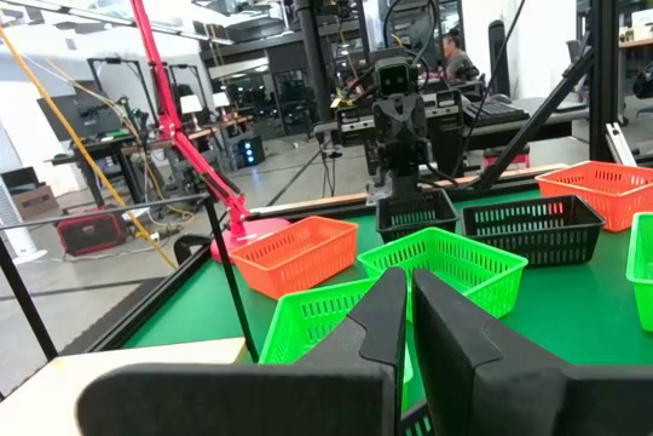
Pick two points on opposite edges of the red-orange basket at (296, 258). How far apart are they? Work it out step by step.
Actual span ≈ 16.1 cm
Opposite edges: (246, 280), (355, 231)
Apparent span = sqrt((355 - 246)^2 + (280 - 231)^2) = 120 px
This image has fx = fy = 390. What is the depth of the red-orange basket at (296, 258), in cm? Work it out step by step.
Depth = focal length * actual span / apparent span = 390 * 16.1 / 120 = 52.3 cm
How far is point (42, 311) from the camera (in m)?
2.581
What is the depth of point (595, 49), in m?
0.688
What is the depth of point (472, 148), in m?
1.098
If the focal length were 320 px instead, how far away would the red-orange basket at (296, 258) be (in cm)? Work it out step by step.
Depth = focal length * actual span / apparent span = 320 * 16.1 / 120 = 42.9 cm
